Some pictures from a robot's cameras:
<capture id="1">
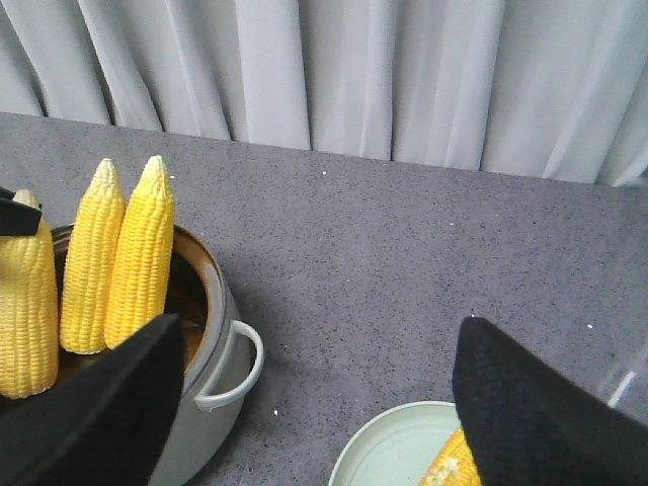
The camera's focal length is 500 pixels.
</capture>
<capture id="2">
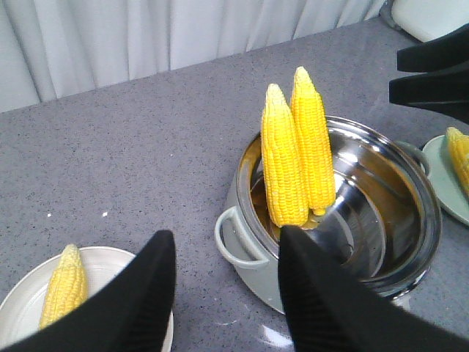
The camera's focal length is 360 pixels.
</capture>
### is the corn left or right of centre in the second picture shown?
left

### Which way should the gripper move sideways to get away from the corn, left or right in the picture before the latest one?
right

